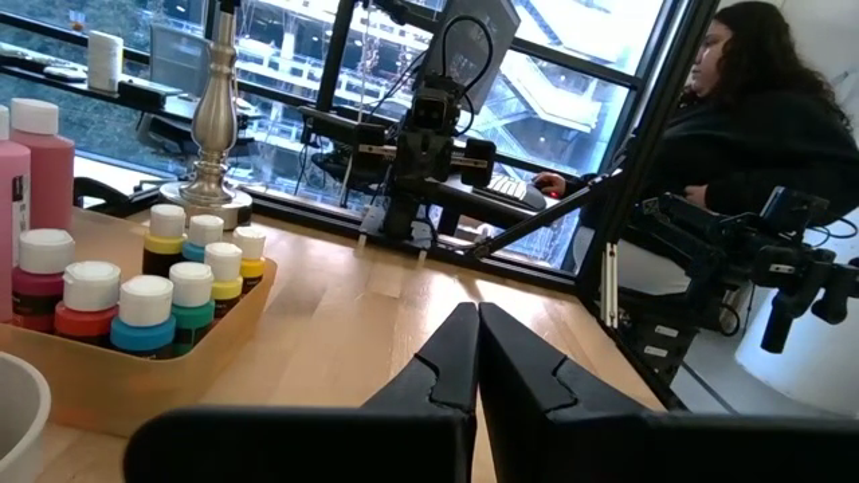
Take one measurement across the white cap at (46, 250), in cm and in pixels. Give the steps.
True size ≈ 2.9 cm
Opposite edges: (46, 230), (46, 274)
Apparent size = 274 - 230 = 44 px
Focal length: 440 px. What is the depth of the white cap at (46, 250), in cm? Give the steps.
Depth = focal length · true size / apparent size = 440 · 2.9 / 44 = 29.0 cm
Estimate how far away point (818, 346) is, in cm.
278.5
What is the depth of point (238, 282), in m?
0.346
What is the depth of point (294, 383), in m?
0.367
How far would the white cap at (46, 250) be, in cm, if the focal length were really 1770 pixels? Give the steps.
Depth = focal length · true size / apparent size = 1770 · 2.9 / 44 = 116.7 cm
